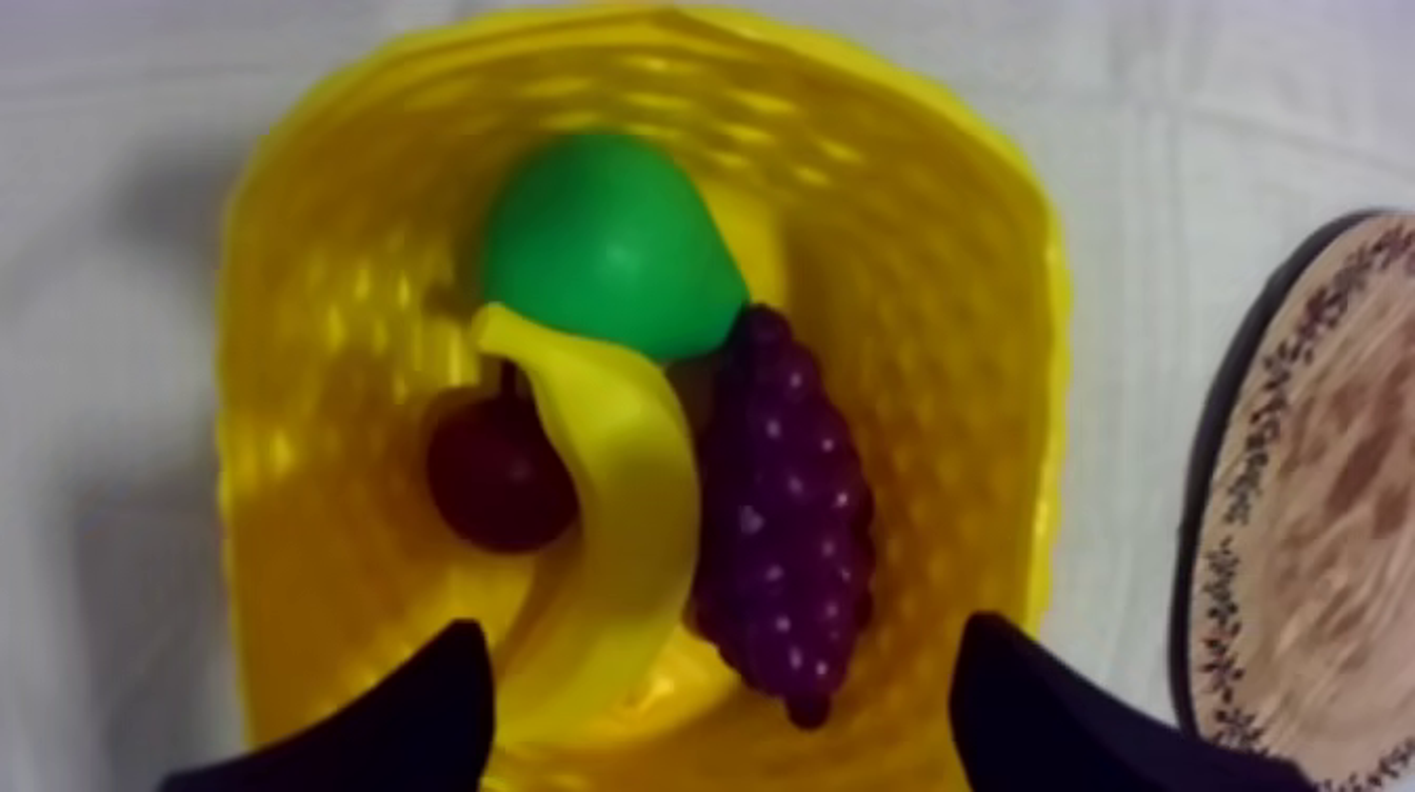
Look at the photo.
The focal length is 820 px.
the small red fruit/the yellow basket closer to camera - The yellow basket.
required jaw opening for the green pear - 7.7 cm.
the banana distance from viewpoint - 22.8 cm.
